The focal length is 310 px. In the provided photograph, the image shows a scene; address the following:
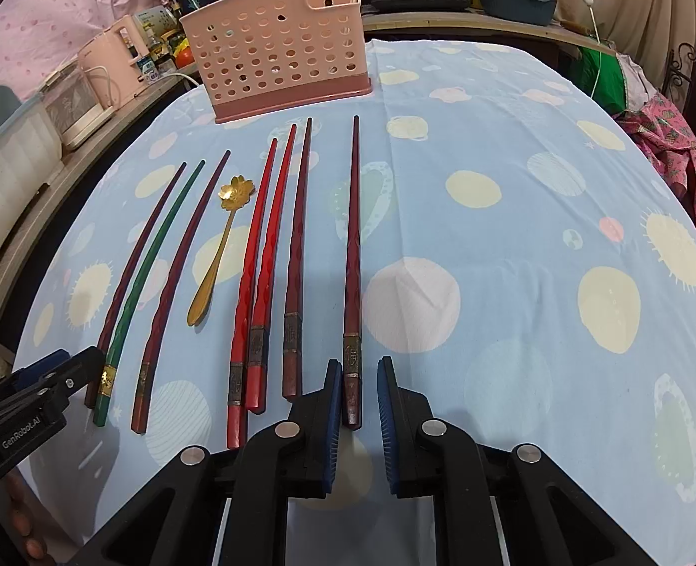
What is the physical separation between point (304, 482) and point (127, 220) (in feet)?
0.956

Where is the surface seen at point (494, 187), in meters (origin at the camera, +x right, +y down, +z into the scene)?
(0.090, -0.060, 0.170)

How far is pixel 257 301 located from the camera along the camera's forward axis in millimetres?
151

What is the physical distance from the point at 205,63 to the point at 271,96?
0.089 m

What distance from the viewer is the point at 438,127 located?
217 mm

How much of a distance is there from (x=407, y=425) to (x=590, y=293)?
120 millimetres

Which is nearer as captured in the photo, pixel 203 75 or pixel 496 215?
pixel 496 215

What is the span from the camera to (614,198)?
150 mm

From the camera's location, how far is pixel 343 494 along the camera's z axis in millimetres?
97

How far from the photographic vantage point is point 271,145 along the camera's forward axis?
0.791ft

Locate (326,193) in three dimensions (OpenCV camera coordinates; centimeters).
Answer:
(-1.4, -5.7, 19.3)

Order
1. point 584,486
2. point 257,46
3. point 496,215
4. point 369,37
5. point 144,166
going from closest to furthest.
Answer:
point 584,486 < point 496,215 < point 257,46 < point 144,166 < point 369,37

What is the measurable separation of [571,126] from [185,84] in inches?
29.96

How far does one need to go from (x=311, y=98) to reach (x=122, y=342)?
0.939ft

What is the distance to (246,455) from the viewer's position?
6.0 centimetres

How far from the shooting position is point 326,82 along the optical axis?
0.275 meters

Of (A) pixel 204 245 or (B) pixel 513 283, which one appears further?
(A) pixel 204 245

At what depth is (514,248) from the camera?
5.66 inches

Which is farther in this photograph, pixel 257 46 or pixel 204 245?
pixel 257 46

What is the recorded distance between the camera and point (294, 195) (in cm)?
19.9

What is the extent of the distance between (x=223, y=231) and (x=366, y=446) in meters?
0.158

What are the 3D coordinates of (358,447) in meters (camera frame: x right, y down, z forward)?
(0.003, 0.063, 0.107)

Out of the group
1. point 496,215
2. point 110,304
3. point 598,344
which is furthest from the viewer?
point 110,304
